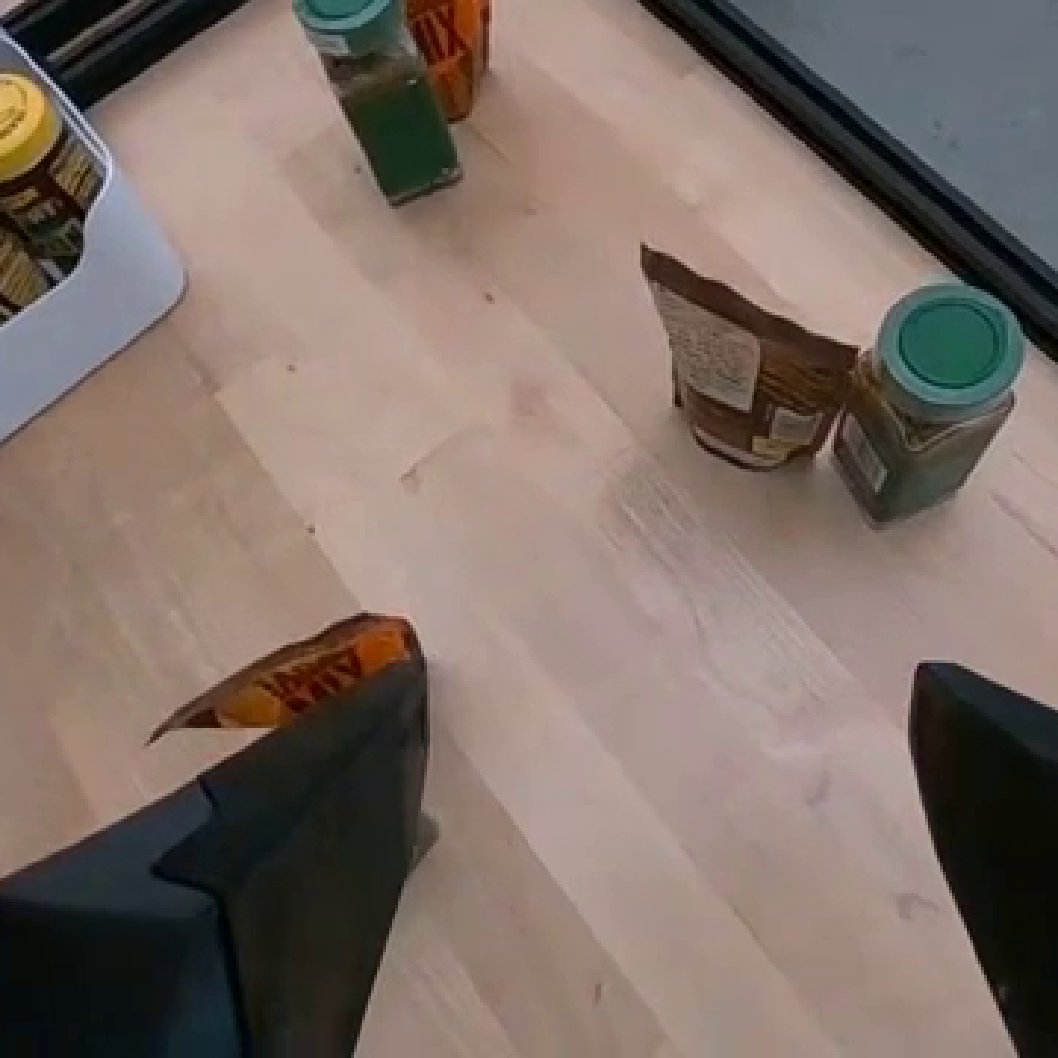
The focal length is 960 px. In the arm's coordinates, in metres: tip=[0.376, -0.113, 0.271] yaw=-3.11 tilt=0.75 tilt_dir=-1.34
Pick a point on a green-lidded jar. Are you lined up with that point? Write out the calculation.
Green-lidded jar: pixel (938, 369)
Going straight down, the gripper lands at: (741, 836)
Error right in the picture ≈ 0.073 m
Error up in the picture ≈ 0.136 m
Picture right, in the arm's axes = (cos(yaw), sin(yaw)) = (cos(-3.11), sin(-3.11)) = (-1.000, -0.032)
Picture up, in the arm's axes = (-sin(yaw), cos(yaw)) = (0.032, -1.000)
Move = error right × picture right + error up × picture up = 0.073 × (-1.000, -0.032) + 0.136 × (0.032, -1.000) = (-0.069, -0.138) m
New position = tip + move = (0.376, -0.113) + (-0.069, -0.138) = (0.307, -0.251) m
Length of the move = √((-0.069)² + (-0.138)²) = 0.154 m
Lined up (within 0.02 m)? 0.154 ≥ 0.02, so no
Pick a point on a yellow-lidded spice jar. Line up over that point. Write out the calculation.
Yellow-lidded spice jar: pixel (7, 145)
Going straight down, the gripper lands at: (741, 836)
Error right in the picture ≈ -0.273 m
Error up in the picture ≈ 0.261 m
Picture right, in the arm's axes = (cos(yaw), sin(yaw)) = (cos(-3.11), sin(-3.11)) = (-1.000, -0.032)
Picture up, in the arm's axes = (-sin(yaw), cos(yaw)) = (0.032, -1.000)
Move = error right × picture right + error up × picture up = -0.273 × (-1.000, -0.032) + 0.261 × (0.032, -1.000) = (0.281, -0.252) m
New position = tip + move = (0.376, -0.113) + (0.281, -0.252) = (0.657, -0.365) m
Length of the move = √(0.281² + (-0.252)²) = 0.377 m
Lined up already (within 0.02 m)? 0.377 ≥ 0.02, so no
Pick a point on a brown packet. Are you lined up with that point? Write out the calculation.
Brown packet: pixel (761, 375)
Going straight down, the gripper lands at: (741, 836)
Error right in the picture ≈ 0.019 m
Error up in the picture ≈ 0.155 m
Picture right, in the arm's axes = (cos(yaw), sin(yaw)) = (cos(-3.11), sin(-3.11)) = (-1.000, -0.032)
Picture up, in the arm's axes = (-sin(yaw), cos(yaw)) = (0.032, -1.000)
Move = error right × picture right + error up × picture up = 0.019 × (-1.000, -0.032) + 0.155 × (0.032, -1.000) = (-0.014, -0.156) m
New position = tip + move = (0.376, -0.113) + (-0.014, -0.156) = (0.362, -0.269) m
Length of the move = √((-0.014)² + (-0.156)²) = 0.157 m
Lined up (within 0.02 m)? 0.157 ≥ 0.02, so no
